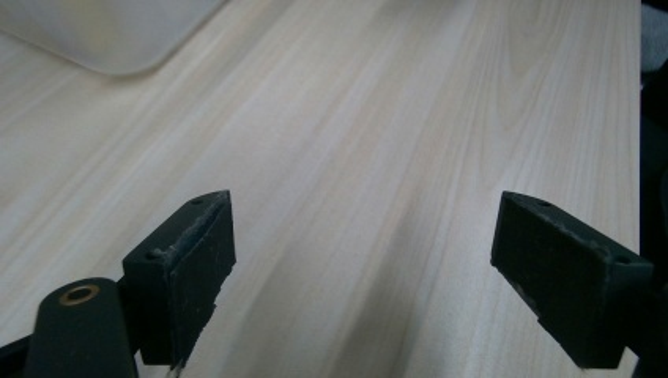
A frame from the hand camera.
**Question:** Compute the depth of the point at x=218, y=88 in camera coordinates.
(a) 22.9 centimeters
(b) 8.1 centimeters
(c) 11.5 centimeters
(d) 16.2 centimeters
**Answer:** d

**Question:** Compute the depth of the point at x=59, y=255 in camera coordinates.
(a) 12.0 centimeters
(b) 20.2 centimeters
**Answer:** a

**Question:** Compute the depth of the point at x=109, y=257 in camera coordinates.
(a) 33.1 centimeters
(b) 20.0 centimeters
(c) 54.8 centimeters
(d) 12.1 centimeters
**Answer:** d

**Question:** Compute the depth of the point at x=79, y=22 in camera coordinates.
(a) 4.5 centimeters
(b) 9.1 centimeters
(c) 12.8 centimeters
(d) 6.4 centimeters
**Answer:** c

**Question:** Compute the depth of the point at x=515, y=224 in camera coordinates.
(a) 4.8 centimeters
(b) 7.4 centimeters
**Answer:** b

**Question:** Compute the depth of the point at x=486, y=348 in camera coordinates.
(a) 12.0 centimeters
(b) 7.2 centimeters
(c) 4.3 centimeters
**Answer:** a

